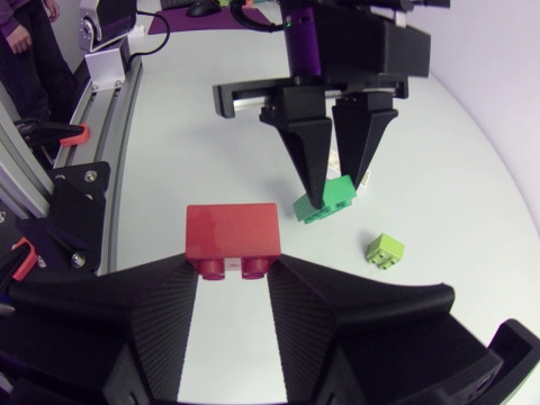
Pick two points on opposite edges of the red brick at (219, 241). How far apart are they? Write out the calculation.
Actual span ≈ 3.3 cm
Edges: (185, 243), (279, 240)
Span in the image = √((279 − 185)² + (243 − 240)²) = 94 px
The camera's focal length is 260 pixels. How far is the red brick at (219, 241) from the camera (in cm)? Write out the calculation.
Depth = focal length × actual span ÷ span in the image = 260 × 3.3 ÷ 94 = 9.1 cm
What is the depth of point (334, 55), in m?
0.13
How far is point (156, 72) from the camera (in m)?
0.43
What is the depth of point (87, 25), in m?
0.25
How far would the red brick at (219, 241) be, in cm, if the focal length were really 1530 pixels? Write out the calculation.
Depth = focal length × actual span ÷ span in the image = 1530 × 3.3 ÷ 94 = 53.7 cm
